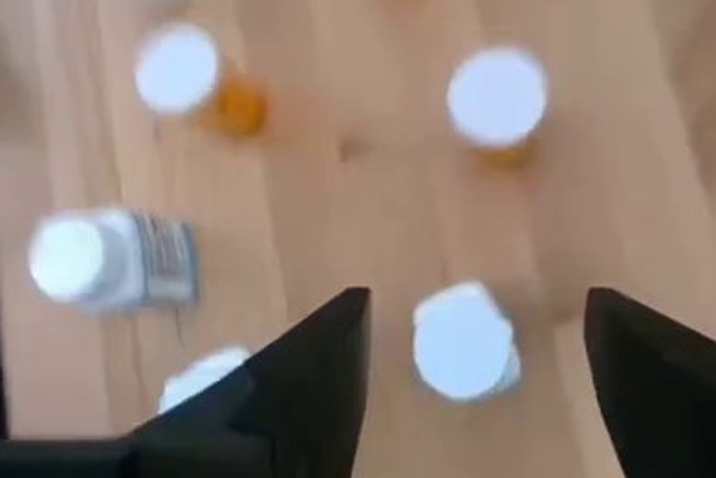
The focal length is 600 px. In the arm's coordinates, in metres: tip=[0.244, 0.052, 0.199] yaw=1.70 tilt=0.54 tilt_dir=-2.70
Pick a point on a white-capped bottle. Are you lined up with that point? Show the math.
White-capped bottle: pixel (466, 339)
Spot straight below the gripper: (514, 310)
Gap right in the picture: about -0.017 m
Gap up in the picture: about -0.011 m
Picture right, in the arm's axes = (cos(yaw), sin(yaw)) = (cos(1.70), sin(1.70)) = (-0.129, 0.992)
Picture up, in the arm's axes = (-sin(yaw), cos(yaw)) = (-0.992, -0.129)
Move = gap right * picture right + gap up * picture up = -0.017 * (-0.129, 0.992) + (-0.011) * (-0.992, -0.129) = (0.013, -0.015) m
New position = tip + move = (0.244, 0.052) + (0.013, -0.015) = (0.257, 0.037) m
Distance to move = sqrt(0.013^2 + (-0.015)^2) = 0.01985 m
Lined up (within 0.02 m)? 0.01985 < 0.02, so yes
